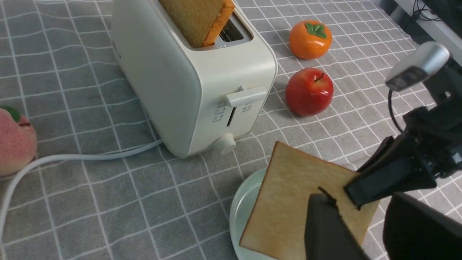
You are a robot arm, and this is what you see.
Looking at the apple located at (x=309, y=91), how wide is it (meters)?
Answer: 0.082 m.
Estimate the distance from the camera to the apple located at (x=309, y=91). (Unit: meters)
Answer: 0.531 m.
